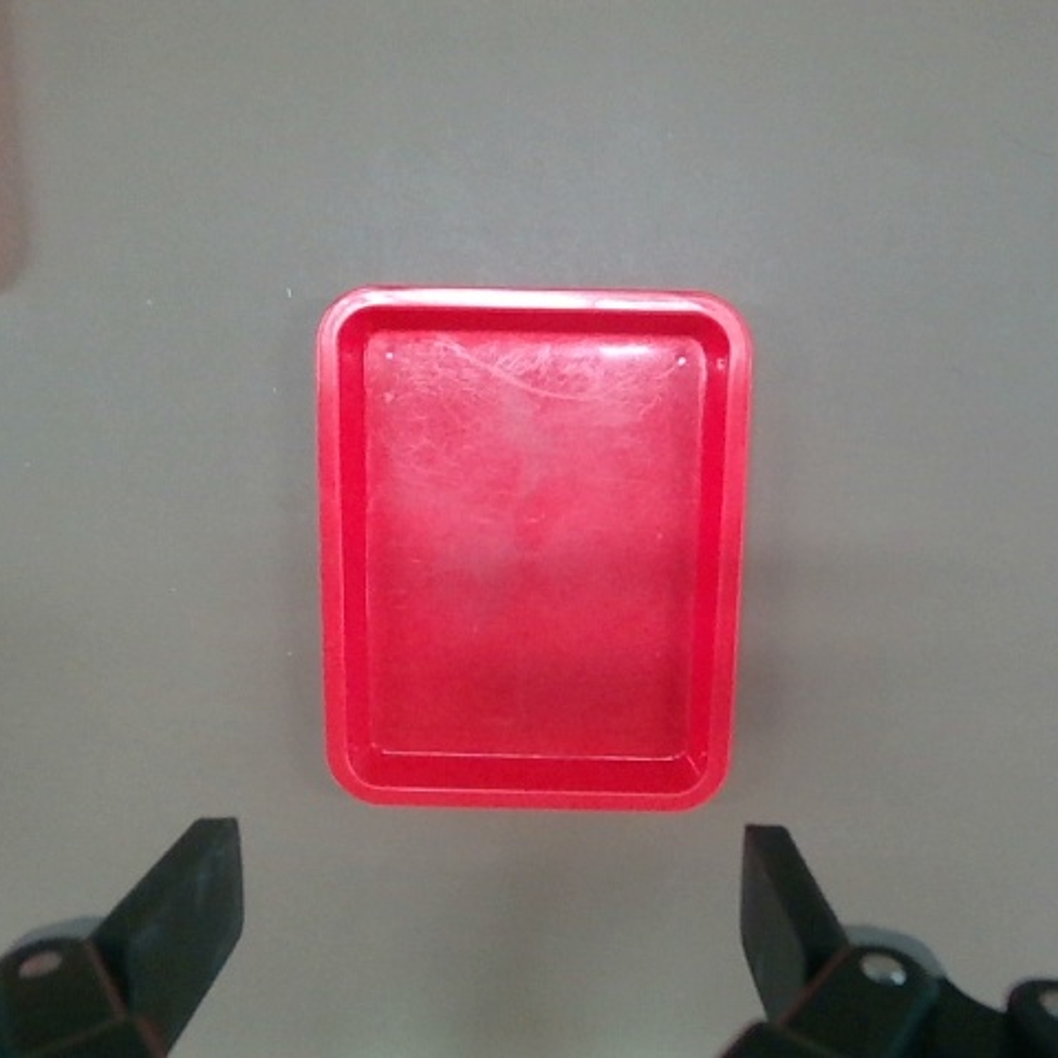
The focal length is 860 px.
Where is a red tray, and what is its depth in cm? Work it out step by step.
Location: (534, 461)
Edges: (527, 805), (534, 291)
Apparent size = √((534 − 527)² + (805 − 291)²) = 514 px
Real size ≈ 33.4 cm
Depth = focal length × real size / apparent size = 860 × 33.4 / 514 = 55.9 cm
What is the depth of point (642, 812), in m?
0.594
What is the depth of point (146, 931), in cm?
11.6
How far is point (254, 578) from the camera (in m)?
0.573
